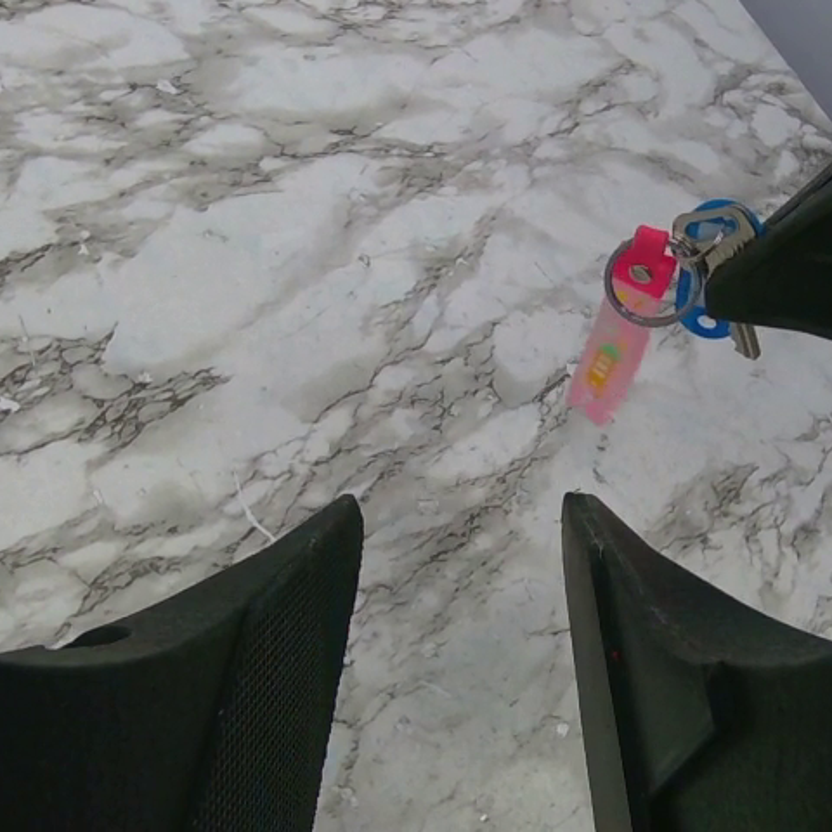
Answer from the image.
Please estimate how far the blue tag @ (706, 328) lies ahead of the gripper tips along its pointing axis. [centimetres]
8.3 cm
Tell me the sideways distance I'd have to cover to line up with the blue tag @ (706, 328). [centimetres]
right by 7.6 cm
